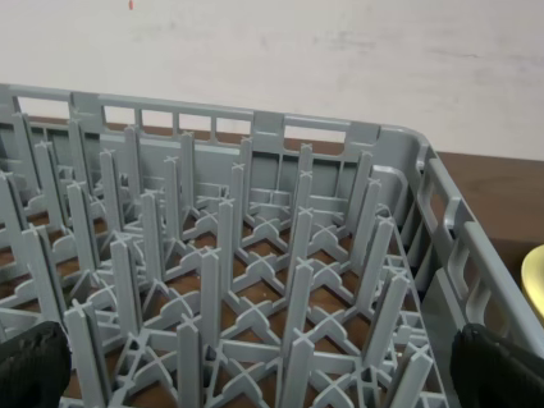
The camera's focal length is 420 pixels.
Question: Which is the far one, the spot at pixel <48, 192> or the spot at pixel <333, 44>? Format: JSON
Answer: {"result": "spot at pixel <333, 44>"}

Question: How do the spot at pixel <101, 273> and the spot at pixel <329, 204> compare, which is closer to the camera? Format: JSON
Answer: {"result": "spot at pixel <101, 273>"}

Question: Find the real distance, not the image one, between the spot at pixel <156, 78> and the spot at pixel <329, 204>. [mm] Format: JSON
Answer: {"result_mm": 316}

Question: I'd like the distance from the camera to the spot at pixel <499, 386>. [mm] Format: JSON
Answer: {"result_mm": 80}

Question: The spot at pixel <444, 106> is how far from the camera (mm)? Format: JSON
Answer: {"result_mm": 587}

